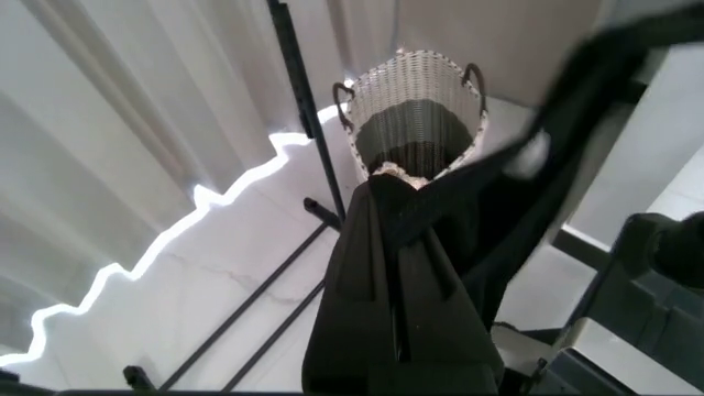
Operator: I'd like to know the distance between point (96,215) and point (697,251).
[A] 64.7 cm
[B] 127.3 cm
Robot: B
Operator: How far back from the lens is point (504,317)?
[A] 96.5 cm
[B] 56.6 cm
[C] 280.2 cm
[D] 164.5 cm
Robot: A
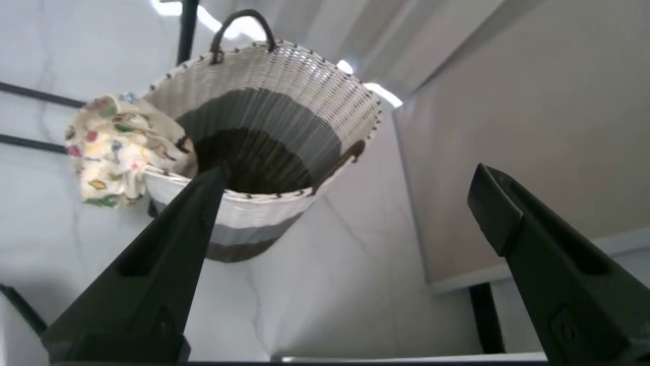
Operator: I'd like to know the distance between point (530,56) and point (473,84).
[A] 4.2 cm
[B] 19.9 cm
[C] 9.1 cm
Robot: B
Operator: How far back from the lens is point (310,168)?
[A] 47.9 cm
[B] 94.2 cm
[C] 185.3 cm
[D] 364.5 cm
Robot: B
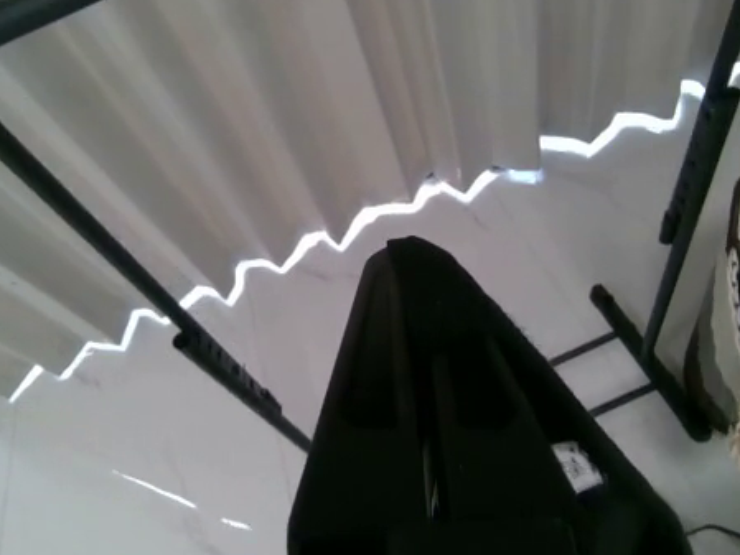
Operator: I'd like to know the distance between point (112,325) and point (60,91).
[A] 80.4 cm
[B] 20.3 cm
[C] 40.4 cm
[D] 160.2 cm
Robot: A
Operator: How far back from the lens is point (257,338)?
[A] 578.0 cm
[B] 149.9 cm
[C] 368.6 cm
[D] 235.1 cm
Robot: B
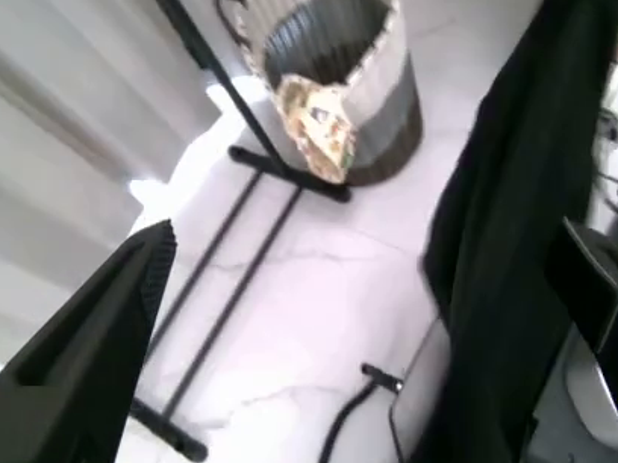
Operator: I'd like to know the distance between point (67,29) and point (55,12).
[A] 8.9 cm
[B] 4.1 cm
[C] 19.5 cm
[D] 1.9 cm
Robot: B
Operator: How far back from the lens is point (55,12)?
[A] 53.4 cm
[B] 12.7 cm
[C] 26.1 cm
[D] 109.4 cm
Robot: D
